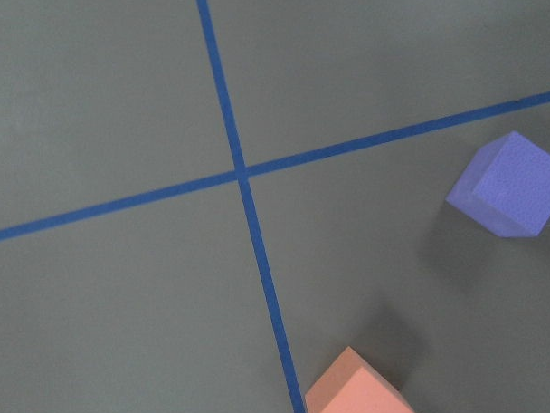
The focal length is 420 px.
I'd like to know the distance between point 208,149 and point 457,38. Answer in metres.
0.260
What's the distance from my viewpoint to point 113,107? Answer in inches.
15.9
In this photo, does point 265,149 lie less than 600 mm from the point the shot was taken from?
Yes
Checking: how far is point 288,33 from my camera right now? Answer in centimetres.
40.5
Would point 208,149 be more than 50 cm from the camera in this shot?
No
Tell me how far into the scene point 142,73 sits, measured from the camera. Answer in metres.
0.404
